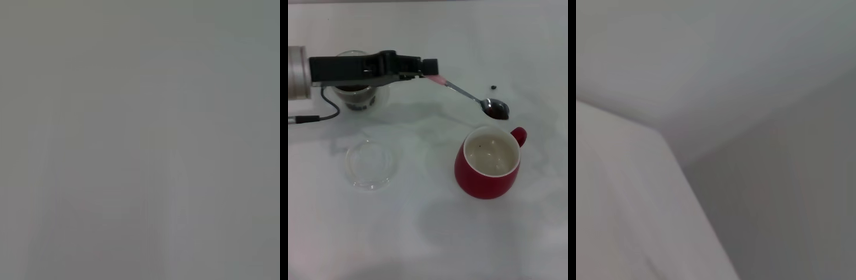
> What's the distance from my viewpoint to the spot at 590,114?
[a] 0.320 metres
[b] 0.624 metres
b
> Looking at this photo, what's the depth of the spot at 648,120?
[a] 0.782 metres
[b] 1.179 metres
a
> Which has the larger distance to the camera, the spot at 650,266 or the spot at 734,182?
[a] the spot at 650,266
[b] the spot at 734,182
b
> Tell me how far into the scene the spot at 765,159 sits, measured from the camera.
[a] 1.006 metres
[b] 1.808 metres
a
> how far away is the spot at 729,227 from the camera in this shot
[a] 2.034 metres
[b] 1.009 metres
b
> Please give distance of the spot at 729,227 from the spot at 590,114.
[a] 0.117 metres
[b] 0.235 metres
[c] 0.471 metres
[d] 0.944 metres
c
